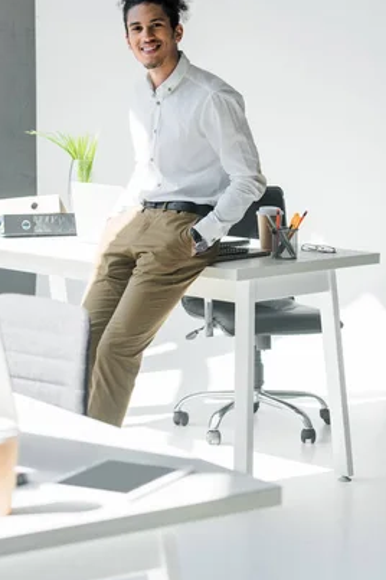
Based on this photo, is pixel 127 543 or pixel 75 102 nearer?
pixel 127 543

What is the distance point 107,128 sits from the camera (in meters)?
7.32

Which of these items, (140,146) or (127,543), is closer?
(127,543)

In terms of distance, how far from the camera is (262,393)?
213 inches

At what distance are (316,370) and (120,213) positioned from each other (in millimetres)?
2217

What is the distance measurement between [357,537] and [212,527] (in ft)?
1.50

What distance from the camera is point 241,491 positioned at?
1.94 metres

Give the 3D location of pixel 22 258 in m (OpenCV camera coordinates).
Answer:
(-0.61, -0.11, 4.72)

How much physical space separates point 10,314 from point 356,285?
3.70m

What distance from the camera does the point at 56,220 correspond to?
506 cm

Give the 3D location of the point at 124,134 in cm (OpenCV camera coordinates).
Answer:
(-38, -86, 728)

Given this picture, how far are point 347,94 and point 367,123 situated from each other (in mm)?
181

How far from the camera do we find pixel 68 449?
7.21 ft

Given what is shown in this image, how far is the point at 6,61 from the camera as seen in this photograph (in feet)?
23.4

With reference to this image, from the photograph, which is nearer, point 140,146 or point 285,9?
point 140,146

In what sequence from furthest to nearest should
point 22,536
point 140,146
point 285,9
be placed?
1. point 285,9
2. point 140,146
3. point 22,536

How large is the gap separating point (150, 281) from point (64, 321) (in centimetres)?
144

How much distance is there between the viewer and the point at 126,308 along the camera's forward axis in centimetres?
439

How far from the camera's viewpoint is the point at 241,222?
5.37 m

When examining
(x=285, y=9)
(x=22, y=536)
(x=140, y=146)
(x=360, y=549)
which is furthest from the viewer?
(x=285, y=9)

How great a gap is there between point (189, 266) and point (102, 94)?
3158mm

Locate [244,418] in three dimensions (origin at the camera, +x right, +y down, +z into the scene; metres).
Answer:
(0.17, 0.41, 4.27)

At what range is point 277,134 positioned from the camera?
670 cm
